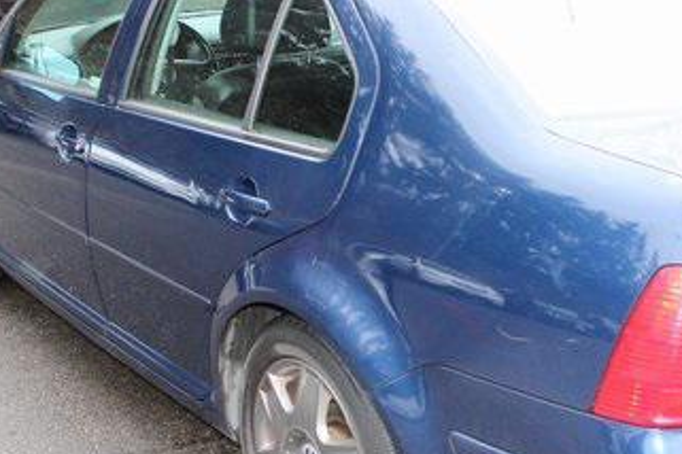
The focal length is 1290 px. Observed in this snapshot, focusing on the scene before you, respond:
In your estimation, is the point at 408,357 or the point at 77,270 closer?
the point at 408,357

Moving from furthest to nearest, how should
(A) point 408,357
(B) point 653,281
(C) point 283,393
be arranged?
(C) point 283,393
(A) point 408,357
(B) point 653,281

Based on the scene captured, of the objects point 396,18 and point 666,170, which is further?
point 396,18

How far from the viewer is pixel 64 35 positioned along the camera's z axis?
418 cm

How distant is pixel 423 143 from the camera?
8.30 feet

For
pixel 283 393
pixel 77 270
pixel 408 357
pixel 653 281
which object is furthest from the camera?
pixel 77 270

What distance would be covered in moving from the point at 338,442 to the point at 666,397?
914 mm

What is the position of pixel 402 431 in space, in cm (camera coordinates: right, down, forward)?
(12, 41, 255)

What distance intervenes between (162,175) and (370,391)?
0.99m

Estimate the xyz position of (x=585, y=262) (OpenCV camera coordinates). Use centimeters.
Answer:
(42, 6, 220)

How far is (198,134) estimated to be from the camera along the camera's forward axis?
3.19 meters

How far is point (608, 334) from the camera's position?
216 cm

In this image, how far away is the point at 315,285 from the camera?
8.93 feet

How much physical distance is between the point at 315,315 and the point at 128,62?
1.18 meters

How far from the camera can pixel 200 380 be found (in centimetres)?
337

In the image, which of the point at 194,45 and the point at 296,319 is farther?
the point at 194,45

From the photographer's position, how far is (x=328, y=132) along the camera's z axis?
280cm

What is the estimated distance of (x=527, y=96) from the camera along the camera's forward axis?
253 cm

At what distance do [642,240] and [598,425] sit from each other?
326 millimetres

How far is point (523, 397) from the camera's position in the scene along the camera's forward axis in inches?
90.3

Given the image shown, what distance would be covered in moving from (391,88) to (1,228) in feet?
7.67

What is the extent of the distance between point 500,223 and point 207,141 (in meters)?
1.05

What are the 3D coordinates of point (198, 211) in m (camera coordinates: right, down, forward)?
(-0.35, -0.04, 3.16)
